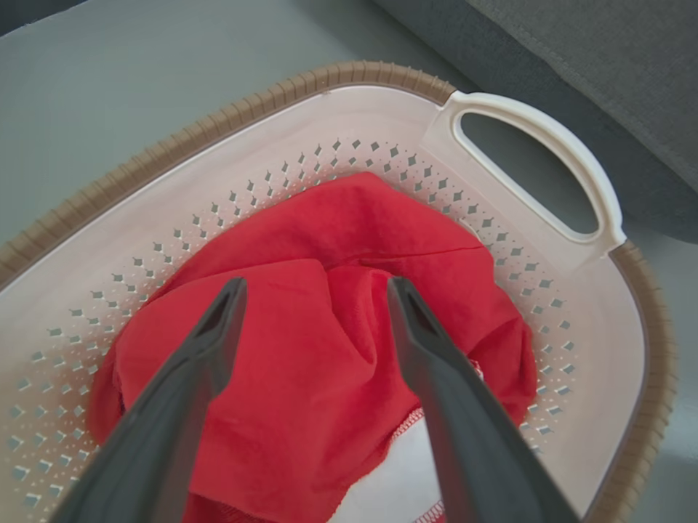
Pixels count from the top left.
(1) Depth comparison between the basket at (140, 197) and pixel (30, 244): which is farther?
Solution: the basket at (140, 197)
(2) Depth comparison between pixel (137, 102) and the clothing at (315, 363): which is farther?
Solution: pixel (137, 102)
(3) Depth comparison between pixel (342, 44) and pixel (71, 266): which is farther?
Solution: pixel (342, 44)
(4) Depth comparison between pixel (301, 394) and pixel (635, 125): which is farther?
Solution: pixel (635, 125)
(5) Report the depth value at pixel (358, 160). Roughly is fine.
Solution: ~238 mm
